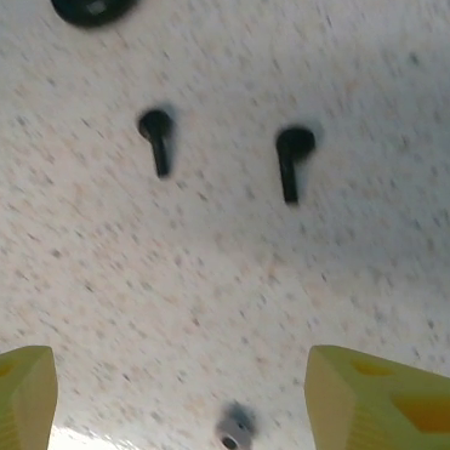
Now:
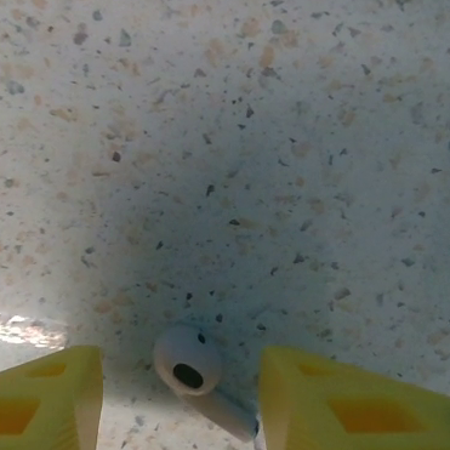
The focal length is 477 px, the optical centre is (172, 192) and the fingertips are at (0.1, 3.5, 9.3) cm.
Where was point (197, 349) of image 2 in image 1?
[235, 430]
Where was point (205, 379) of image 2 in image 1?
[239, 446]
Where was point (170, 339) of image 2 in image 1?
[222, 424]
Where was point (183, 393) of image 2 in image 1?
out of view
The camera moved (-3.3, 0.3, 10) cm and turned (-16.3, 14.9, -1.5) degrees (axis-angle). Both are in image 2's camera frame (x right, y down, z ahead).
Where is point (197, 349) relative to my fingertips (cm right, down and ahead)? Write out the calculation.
Same point in image 1: (235, 430)
Lens distortion: small
Without the rotation = (235, 430) rotated by (16.3, -14.9, 1.5) degrees = (105, 277)
Shift in x = 105 - 197 = -92 px
Pixels from centre = 105 - 172 = -67 px
Depth = (focal length * move right - pixels from centre * move ahead) / shift = (477 * (-3.3) - (-67) * 10) / (-92) = (-1574.1 - (-670)) / (-92) = -904.1 / (-92) = 9.8 cm
Right of the camera = (x - centre x) * depth / focal length = (197 - 172) * 9.8 / 477 = 0.5 cm
Down from the camera = (y - centre y) * depth / focal length = (349 - 192) * 9.8 / 477 = 3.2 cm
From the fingertips = (right, down, depth) - fingertips = (0.5, 3.2, 9.8) - (0.1, 3.5, 9.3) = (0.4, -0.3, 0.5) cm
Would closing now pinch that exact spot? maybe
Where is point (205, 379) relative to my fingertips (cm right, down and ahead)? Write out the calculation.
Same point in image 1: (239, 446)
Lens distortion: small
Without the rotation = (239, 446) rotated by (16.3, -14.9, 1.5) degrees = (109, 290)
Shift in x = 109 - 205 = -96 px
Pixels from centre = 109 - 172 = -63 px
Depth = (focal length * move right - pixels from centre * move ahead) / shift = (477 * (-3.3) - (-63) * 10) / (-96) = (-1574.1 - (-630)) / (-96) = -944.1 / (-96) = 9.8 cm
Right of the camera = (x - centre x) * depth / focal length = (205 - 172) * 9.8 / 477 = 0.7 cm
Down from the camera = (y - centre y) * depth / focal length = (379 - 192) * 9.8 / 477 = 3.8 cm
From the fingertips = (right, down, depth) - fingertips = (0.7, 3.8, 9.8) - (0.1, 3.5, 9.3) = (0.6, 0.3, 0.5) cm
Would closing now pinch that exact spot? yes
